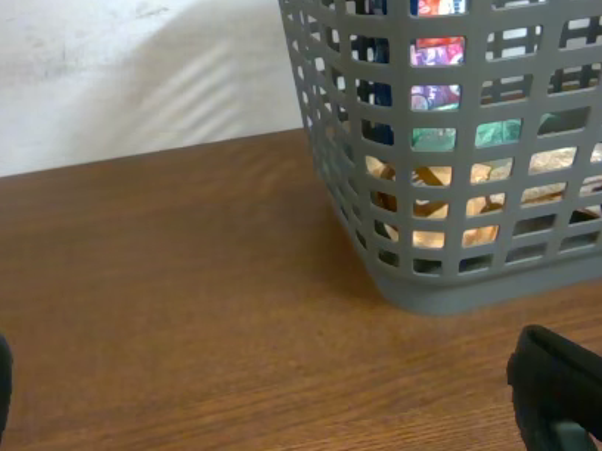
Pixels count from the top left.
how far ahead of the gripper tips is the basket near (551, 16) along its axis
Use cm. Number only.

14.4

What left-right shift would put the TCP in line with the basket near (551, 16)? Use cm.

right: 11.7

